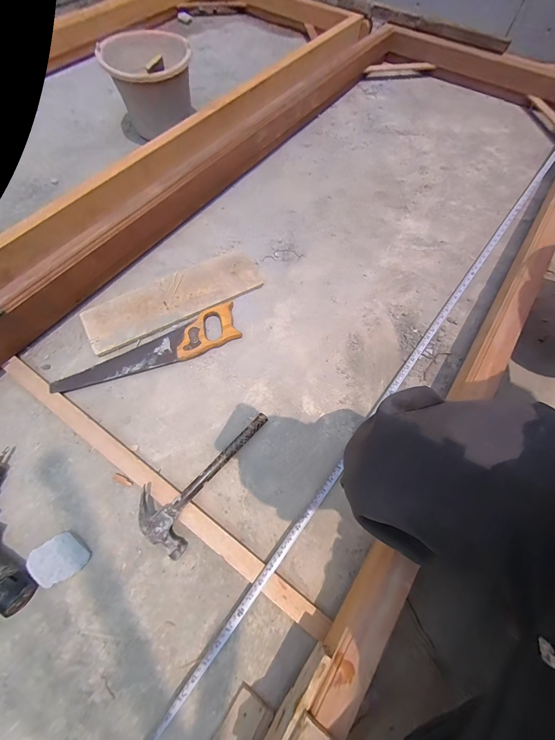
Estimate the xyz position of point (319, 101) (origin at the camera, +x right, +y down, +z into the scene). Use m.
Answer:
(0.148, -0.957, 1.080)

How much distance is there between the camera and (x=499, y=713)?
0.30m

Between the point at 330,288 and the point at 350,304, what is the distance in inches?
2.78

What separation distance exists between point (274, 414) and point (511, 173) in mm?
1128

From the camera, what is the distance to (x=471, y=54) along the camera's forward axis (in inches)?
46.99

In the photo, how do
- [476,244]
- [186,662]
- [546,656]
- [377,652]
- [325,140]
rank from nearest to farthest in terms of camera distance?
[546,656], [377,652], [186,662], [476,244], [325,140]

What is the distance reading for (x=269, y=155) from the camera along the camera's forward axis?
39.83 inches

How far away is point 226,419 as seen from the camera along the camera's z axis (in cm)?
63.2

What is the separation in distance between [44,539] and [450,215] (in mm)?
1254

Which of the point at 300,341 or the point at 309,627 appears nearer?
the point at 309,627

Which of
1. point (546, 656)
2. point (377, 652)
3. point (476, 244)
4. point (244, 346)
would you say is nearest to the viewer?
point (546, 656)

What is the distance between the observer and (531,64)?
1.12 metres

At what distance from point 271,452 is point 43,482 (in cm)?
43.2

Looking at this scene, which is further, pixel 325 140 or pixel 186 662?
pixel 325 140

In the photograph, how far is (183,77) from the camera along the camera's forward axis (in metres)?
0.94

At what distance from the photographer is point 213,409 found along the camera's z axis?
63.9 centimetres

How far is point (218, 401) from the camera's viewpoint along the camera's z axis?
64.7 centimetres

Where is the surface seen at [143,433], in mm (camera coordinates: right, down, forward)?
(-271, 129, 613)

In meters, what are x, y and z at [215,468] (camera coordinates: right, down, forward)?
(-0.114, 0.181, 0.558)

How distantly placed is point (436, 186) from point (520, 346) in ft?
1.91

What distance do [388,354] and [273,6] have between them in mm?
1955

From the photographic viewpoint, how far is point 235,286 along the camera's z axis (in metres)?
0.76
